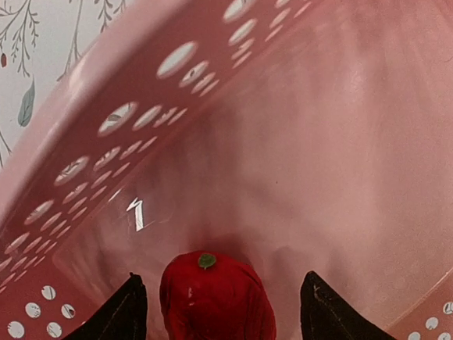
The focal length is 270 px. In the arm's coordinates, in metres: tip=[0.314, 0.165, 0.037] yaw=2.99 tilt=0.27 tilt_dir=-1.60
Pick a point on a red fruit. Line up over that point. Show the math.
Red fruit: at (213, 297)
Where the gripper would land: (222, 286)
Gap right in the image: about -0.003 m
Gap up in the image: about 0.001 m
Image right, in the arm's axes = (cos(yaw), sin(yaw)) = (cos(2.99), sin(2.99)) = (-0.989, 0.151)
Image up, in the arm's axes = (-sin(yaw), cos(yaw)) = (-0.151, -0.989)
Move = gap right * image right + gap up * image up = -0.003 * (-0.989, 0.151) + 0.001 * (-0.151, -0.989) = (0.003, -0.001) m
Target = tip + move = (0.314, 0.165) + (0.003, -0.001) = (0.317, 0.164) m
Distance to move = sqrt(0.003^2 + (-0.001)^2) = 0.003 m
Lined up to begin with (within 0.02 m)? 0.003 < 0.02, so yes
